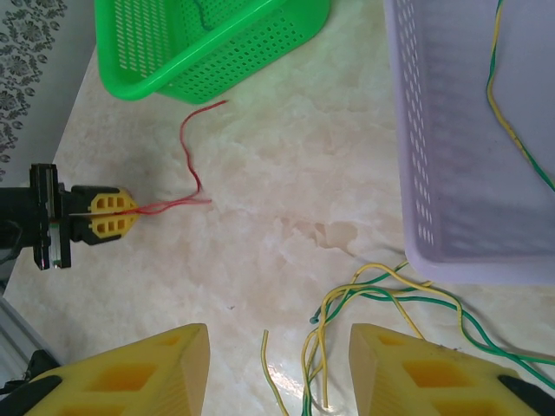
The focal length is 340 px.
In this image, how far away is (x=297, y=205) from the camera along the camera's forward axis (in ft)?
1.055

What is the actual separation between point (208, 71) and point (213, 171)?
104 millimetres

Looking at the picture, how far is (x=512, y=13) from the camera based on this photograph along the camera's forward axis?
259 mm

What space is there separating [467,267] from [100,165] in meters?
0.489

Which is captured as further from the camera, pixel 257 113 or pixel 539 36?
pixel 257 113

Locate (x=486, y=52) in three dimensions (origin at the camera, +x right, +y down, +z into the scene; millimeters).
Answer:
(163, -124, 262)

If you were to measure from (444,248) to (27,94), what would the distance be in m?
0.666

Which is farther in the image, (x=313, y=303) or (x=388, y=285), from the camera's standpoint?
(x=313, y=303)

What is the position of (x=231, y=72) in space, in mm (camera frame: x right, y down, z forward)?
(-48, -146, 356)

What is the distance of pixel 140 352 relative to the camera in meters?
0.074

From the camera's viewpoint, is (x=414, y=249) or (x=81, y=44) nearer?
(x=414, y=249)

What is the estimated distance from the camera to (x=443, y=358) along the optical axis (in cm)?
7.0

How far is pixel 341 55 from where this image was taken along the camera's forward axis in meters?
0.329

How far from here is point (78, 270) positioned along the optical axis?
1.548ft

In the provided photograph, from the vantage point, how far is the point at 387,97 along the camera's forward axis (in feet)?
0.978

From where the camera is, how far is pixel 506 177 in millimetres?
241

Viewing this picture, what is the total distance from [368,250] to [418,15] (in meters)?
0.207
